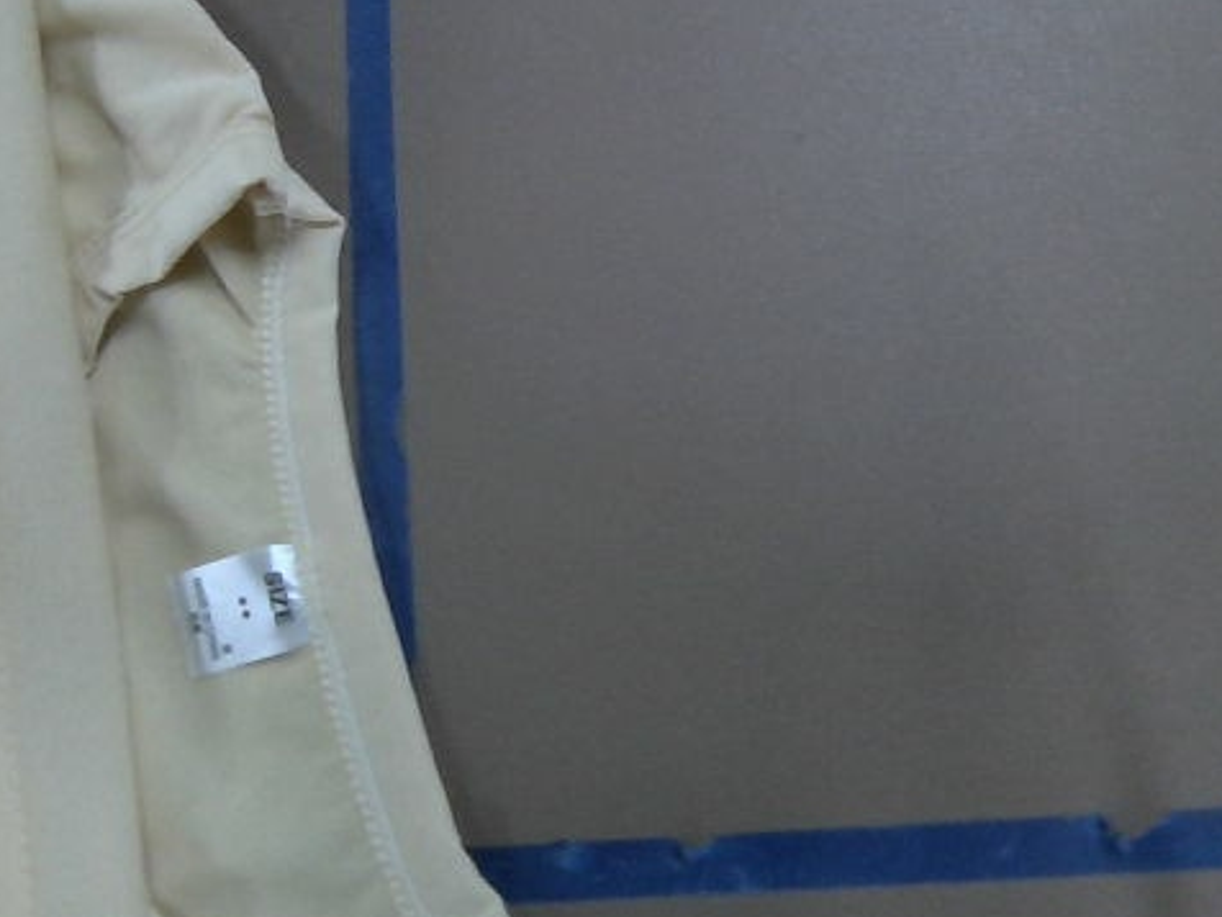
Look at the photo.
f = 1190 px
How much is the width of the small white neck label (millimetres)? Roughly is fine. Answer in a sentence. The physical width of the small white neck label comes out to 23 mm.
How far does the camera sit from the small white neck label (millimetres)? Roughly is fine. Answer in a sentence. The picture puts the small white neck label at a depth of 230 mm.
